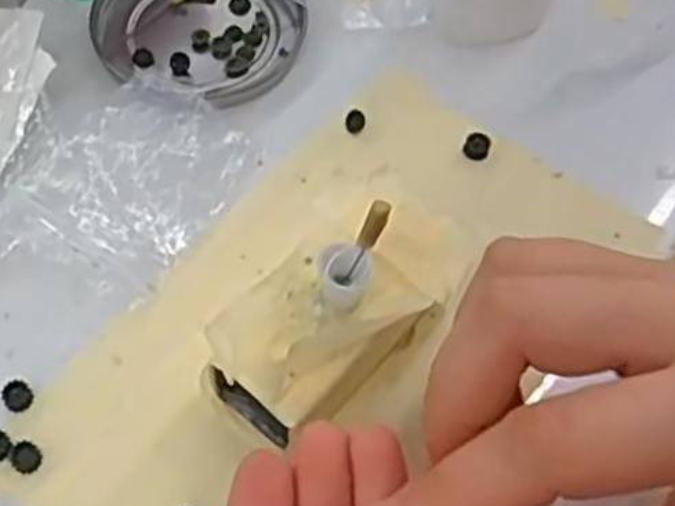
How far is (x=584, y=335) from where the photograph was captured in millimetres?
200

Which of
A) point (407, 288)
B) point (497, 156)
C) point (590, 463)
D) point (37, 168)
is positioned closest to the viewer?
point (590, 463)

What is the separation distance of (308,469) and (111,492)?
66 mm

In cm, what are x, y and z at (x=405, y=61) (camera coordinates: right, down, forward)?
(2.4, -7.1, 35.1)

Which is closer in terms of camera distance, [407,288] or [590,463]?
[590,463]

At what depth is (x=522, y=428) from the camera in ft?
0.63

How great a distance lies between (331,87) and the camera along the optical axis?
1.122ft

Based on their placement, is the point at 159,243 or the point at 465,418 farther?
the point at 159,243

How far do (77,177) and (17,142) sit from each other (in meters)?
0.02

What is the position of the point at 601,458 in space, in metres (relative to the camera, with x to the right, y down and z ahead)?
(0.050, 0.039, 0.189)

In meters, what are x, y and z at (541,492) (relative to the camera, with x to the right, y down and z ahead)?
(0.039, 0.047, 0.191)

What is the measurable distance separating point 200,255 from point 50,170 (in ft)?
0.19

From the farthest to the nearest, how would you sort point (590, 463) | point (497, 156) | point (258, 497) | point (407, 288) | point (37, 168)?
point (497, 156) > point (37, 168) > point (407, 288) > point (258, 497) > point (590, 463)

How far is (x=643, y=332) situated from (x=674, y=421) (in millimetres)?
20

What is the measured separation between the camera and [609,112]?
1.143 ft

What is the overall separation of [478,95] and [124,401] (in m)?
0.17

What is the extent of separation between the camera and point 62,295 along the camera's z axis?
29.0 centimetres

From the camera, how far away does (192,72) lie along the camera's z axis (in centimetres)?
34.4

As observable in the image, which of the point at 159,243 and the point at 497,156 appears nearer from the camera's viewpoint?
the point at 159,243

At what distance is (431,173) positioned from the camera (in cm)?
32.9

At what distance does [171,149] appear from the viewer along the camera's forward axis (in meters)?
0.31

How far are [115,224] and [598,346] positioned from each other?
0.16 m

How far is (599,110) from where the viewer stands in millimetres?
349
